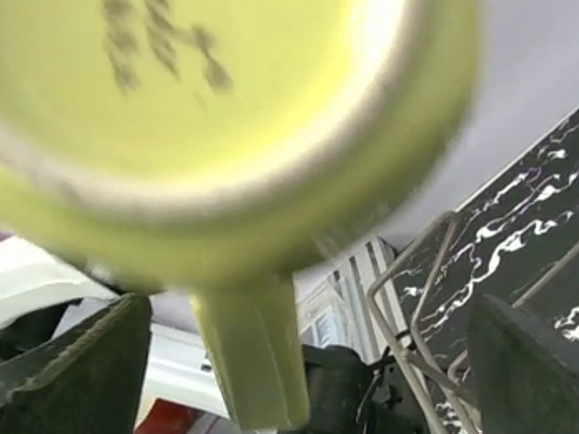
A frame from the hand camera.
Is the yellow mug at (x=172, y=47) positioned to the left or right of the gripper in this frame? Left, judging by the image.
